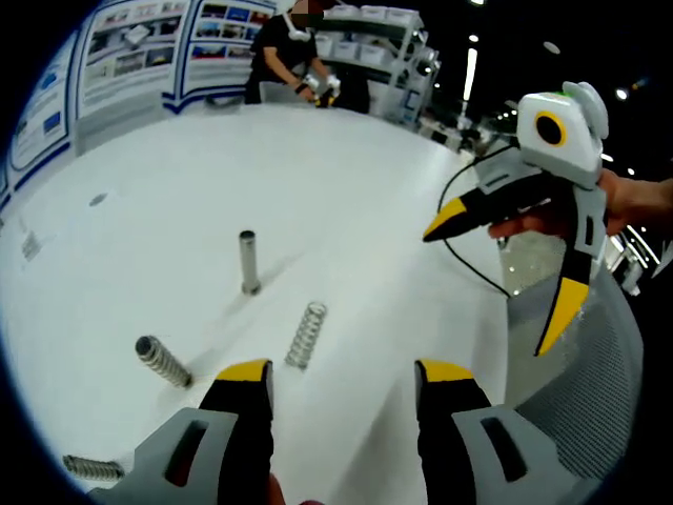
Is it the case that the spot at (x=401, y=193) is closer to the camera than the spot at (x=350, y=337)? no
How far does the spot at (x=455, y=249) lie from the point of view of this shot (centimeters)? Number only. 30.0
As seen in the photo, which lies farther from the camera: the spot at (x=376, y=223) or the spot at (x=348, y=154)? spot at (x=348, y=154)
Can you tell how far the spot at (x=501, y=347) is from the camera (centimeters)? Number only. 18.6
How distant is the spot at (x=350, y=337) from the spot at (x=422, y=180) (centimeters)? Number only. 45.6
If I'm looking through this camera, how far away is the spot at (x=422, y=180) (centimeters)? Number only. 49.7
